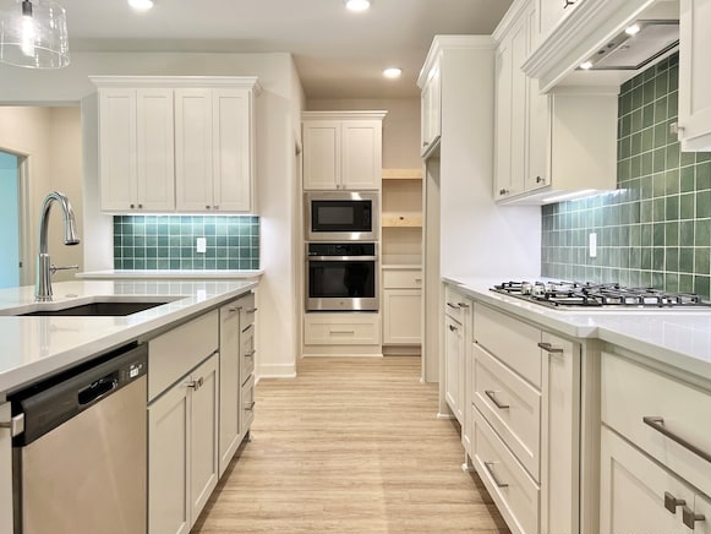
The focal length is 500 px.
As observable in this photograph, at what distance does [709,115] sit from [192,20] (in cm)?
355

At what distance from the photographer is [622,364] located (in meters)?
1.12

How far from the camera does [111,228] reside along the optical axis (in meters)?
4.38

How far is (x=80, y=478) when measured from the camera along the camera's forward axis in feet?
3.30

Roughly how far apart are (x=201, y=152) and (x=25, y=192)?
3193mm

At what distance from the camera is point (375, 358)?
16.8ft

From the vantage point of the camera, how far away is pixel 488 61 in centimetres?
316

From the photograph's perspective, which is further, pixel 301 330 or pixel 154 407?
pixel 301 330

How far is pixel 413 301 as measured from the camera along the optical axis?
5.26m

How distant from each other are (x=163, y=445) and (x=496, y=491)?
1.25 meters

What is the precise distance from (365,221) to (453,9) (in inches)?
84.7

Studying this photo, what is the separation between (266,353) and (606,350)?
3.49 metres

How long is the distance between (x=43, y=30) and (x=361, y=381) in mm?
3230

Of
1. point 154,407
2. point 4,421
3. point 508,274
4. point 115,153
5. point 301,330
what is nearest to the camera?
point 4,421

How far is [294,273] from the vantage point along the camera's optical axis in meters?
4.55

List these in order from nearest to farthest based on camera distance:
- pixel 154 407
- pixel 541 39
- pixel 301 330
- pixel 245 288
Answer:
1. pixel 154 407
2. pixel 541 39
3. pixel 245 288
4. pixel 301 330

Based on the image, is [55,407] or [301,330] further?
[301,330]

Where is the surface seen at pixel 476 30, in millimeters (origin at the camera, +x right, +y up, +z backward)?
(962, 1882, -3930)

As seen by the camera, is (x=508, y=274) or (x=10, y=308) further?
(x=508, y=274)

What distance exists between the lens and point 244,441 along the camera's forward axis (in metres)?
2.85

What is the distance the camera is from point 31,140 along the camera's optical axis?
5851mm

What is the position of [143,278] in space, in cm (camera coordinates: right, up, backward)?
(-169, -9, -394)

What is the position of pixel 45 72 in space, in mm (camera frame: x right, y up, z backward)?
(-2682, 1681, -4264)
